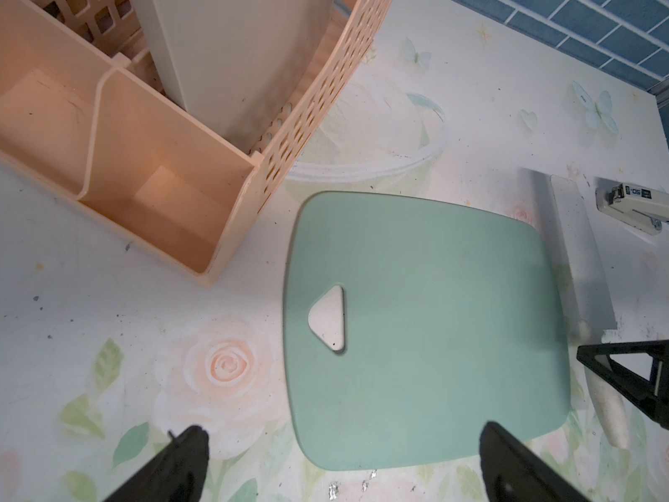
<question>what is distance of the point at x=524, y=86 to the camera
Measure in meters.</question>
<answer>0.420m</answer>
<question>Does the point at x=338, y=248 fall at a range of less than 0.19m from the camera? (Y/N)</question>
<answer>N</answer>
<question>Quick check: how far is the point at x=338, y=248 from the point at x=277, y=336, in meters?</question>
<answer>0.092m</answer>
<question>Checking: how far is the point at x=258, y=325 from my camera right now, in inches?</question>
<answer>9.2in</answer>
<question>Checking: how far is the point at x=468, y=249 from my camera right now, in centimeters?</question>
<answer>31.8cm</answer>
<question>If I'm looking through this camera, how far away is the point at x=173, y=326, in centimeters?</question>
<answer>21.6cm</answer>
